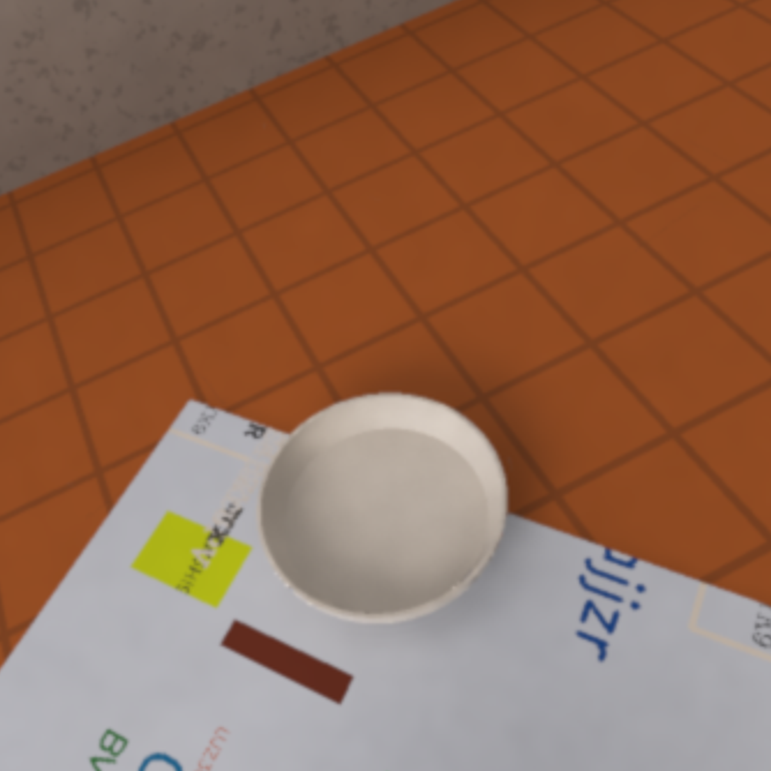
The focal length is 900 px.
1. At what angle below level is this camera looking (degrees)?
53
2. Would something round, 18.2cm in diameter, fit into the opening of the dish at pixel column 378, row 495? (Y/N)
N.
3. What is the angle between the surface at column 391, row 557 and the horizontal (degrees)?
0
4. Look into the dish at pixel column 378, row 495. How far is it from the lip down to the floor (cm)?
1.4
